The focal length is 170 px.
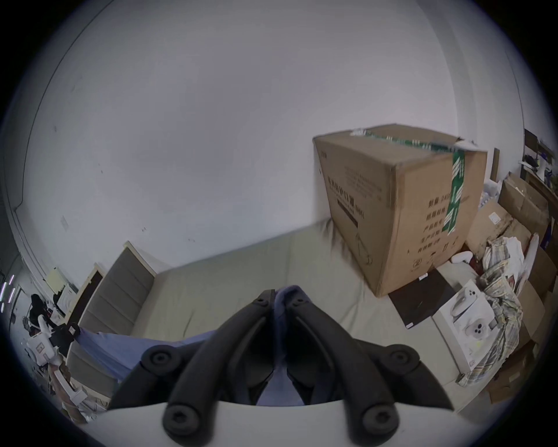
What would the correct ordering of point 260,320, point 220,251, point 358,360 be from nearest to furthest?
point 358,360 < point 260,320 < point 220,251

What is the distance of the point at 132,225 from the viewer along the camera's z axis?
2.984ft

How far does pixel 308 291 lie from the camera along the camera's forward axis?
658mm

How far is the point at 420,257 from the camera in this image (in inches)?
16.79

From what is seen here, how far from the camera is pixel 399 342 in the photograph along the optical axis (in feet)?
1.144

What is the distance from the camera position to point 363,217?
507 mm

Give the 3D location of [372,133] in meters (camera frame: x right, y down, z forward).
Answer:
(0.404, -0.393, 0.573)

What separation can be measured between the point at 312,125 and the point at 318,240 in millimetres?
615

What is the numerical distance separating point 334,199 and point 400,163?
548 mm

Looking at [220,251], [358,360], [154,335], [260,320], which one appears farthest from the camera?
[220,251]

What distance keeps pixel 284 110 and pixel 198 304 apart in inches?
43.34

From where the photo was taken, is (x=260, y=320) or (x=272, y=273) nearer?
(x=260, y=320)

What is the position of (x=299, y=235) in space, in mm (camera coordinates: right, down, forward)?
(123, 72, 979)

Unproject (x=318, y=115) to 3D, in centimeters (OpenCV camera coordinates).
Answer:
(20.5, -55.3, 71.1)

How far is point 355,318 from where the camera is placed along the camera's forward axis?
19.28 inches

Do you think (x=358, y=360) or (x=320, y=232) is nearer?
(x=358, y=360)

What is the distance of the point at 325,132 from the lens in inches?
29.96

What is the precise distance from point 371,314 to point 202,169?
1024 mm

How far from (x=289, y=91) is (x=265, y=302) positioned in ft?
2.895

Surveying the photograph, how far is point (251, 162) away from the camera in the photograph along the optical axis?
81.7cm

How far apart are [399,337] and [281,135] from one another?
990mm

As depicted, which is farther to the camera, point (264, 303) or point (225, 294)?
point (225, 294)

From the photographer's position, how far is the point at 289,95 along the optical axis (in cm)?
65.0
